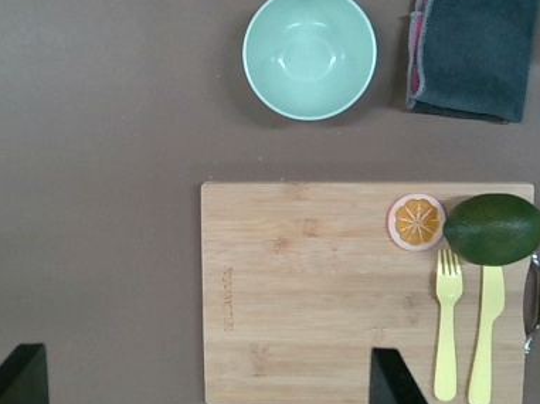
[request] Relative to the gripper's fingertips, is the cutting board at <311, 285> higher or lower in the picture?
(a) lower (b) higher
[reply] b
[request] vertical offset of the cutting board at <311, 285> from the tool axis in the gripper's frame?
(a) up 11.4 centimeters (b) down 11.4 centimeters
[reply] b
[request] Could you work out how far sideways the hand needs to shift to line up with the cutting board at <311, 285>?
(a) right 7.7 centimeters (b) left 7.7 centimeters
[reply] a
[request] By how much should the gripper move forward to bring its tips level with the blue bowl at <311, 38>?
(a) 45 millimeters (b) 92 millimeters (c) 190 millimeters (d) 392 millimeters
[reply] d
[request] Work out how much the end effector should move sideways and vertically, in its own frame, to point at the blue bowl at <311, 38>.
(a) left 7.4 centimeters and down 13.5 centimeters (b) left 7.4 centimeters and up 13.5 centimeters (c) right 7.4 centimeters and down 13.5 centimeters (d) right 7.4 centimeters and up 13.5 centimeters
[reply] d
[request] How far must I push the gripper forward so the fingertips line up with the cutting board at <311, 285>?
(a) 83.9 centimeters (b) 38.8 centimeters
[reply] b
